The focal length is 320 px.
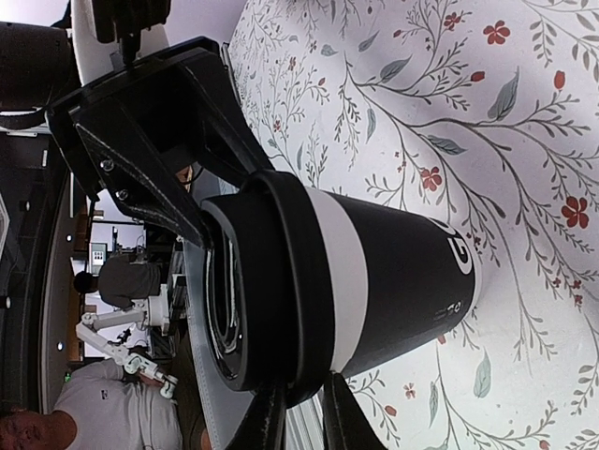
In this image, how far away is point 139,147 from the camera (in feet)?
0.366

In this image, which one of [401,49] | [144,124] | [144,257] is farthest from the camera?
[144,257]

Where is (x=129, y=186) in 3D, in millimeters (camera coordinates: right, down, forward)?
(-85, -18, 142)

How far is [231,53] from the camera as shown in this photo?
0.588 metres

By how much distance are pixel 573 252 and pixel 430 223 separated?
69 mm

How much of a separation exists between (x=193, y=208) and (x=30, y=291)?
12.924 feet

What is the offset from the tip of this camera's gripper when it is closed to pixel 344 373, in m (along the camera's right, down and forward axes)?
(0.013, -0.004, 0.001)

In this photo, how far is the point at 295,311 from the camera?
0.260 feet

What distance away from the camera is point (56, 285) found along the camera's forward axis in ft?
9.703

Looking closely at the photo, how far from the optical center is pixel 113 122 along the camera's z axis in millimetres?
111

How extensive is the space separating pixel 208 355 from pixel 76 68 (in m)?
0.583

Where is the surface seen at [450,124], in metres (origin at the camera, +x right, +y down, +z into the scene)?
(0.086, -0.057, 0.164)

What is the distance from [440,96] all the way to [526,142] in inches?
2.53

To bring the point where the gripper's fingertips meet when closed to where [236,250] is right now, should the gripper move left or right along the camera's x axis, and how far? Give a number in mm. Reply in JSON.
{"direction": "left", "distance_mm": 18}

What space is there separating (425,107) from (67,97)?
201mm

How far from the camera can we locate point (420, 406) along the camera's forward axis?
16.6 cm

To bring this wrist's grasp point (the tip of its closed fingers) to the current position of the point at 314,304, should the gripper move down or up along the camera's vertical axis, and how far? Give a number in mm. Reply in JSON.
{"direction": "up", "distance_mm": 32}

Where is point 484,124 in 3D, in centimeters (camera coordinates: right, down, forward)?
(9.7, -5.2, 14.5)

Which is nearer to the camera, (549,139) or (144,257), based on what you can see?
(549,139)

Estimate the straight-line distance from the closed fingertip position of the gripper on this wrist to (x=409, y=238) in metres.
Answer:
0.062

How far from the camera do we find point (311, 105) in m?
0.300

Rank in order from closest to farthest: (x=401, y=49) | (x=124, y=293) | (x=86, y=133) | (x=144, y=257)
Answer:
(x=86, y=133) < (x=401, y=49) < (x=124, y=293) < (x=144, y=257)

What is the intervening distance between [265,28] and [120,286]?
9.023ft

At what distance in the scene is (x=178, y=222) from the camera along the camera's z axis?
4.63 inches

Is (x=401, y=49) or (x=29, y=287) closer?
(x=401, y=49)

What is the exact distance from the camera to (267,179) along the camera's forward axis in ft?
0.304

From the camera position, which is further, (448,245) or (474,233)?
(474,233)
